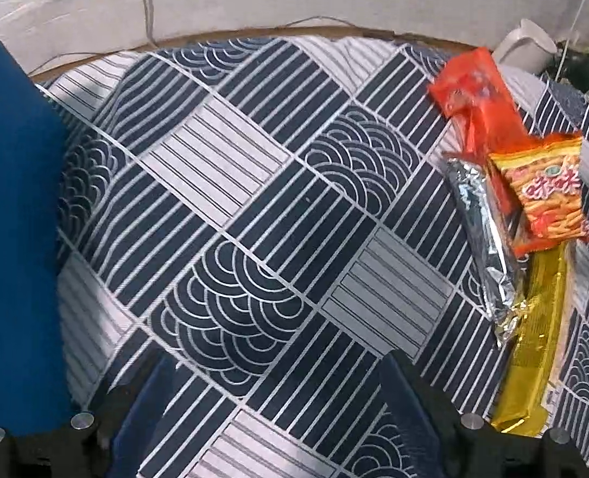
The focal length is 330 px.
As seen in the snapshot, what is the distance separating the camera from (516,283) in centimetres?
20.1

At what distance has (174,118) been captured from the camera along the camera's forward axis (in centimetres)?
21.1

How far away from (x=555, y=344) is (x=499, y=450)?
184mm

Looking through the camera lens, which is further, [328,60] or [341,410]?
[328,60]

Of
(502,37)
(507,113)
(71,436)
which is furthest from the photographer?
(502,37)

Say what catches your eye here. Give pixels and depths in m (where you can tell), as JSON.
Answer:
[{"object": "cardboard box", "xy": [1, 246], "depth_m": 0.124}, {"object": "white jug", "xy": [524, 45]}, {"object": "blue-and-white patterned cloth", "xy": [255, 224], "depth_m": 0.207}]

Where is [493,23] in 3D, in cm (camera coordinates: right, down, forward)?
(57.8, -63.0, 68.0)

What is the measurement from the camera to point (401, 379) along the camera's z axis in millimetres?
91

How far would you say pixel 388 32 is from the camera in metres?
0.756

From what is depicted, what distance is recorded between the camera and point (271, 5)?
2.131 ft

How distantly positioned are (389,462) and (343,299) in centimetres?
11.3

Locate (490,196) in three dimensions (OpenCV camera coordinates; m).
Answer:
(0.143, -0.034, 0.212)

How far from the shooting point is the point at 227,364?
0.177 metres

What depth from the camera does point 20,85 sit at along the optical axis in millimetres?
145

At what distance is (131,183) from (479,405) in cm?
28.3

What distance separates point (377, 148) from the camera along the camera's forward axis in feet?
0.782

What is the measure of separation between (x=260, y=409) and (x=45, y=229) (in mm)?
179

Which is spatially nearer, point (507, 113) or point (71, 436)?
point (71, 436)
